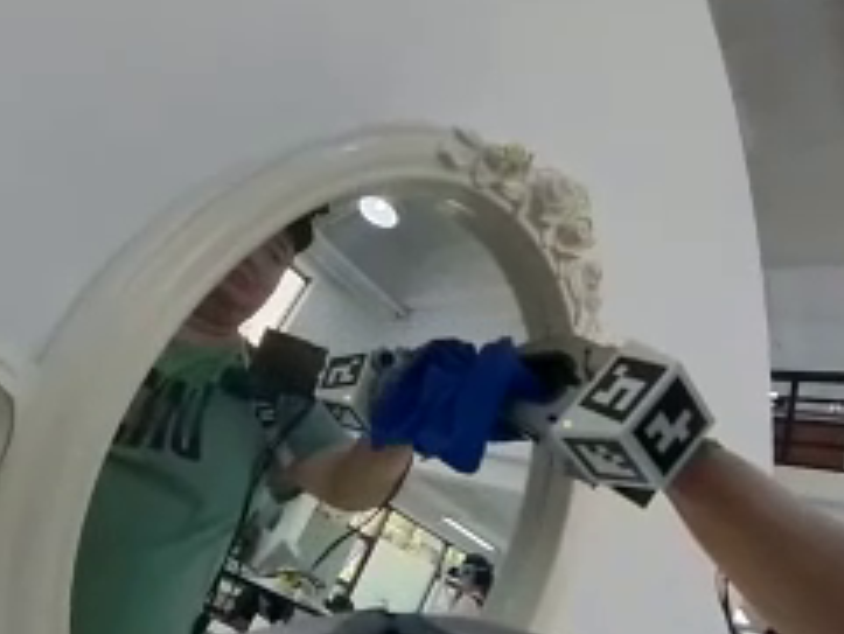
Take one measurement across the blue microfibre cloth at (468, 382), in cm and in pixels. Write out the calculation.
Real size ~ 12.5 cm
Edges: (411, 446), (508, 340)
Apparent size = sqrt((508 - 411)**2 + (446 - 340)**2) = 144 px
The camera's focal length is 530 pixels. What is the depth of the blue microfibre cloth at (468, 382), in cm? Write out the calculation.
Distance from the camera = focal length * real size / apparent size = 530 * 12.5 / 144 = 46.0 cm
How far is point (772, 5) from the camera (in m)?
3.376
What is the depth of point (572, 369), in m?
0.436
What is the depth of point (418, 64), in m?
0.443
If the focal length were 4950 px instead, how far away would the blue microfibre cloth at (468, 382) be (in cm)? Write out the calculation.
Distance from the camera = focal length * real size / apparent size = 4950 * 12.5 / 144 = 429.7 cm
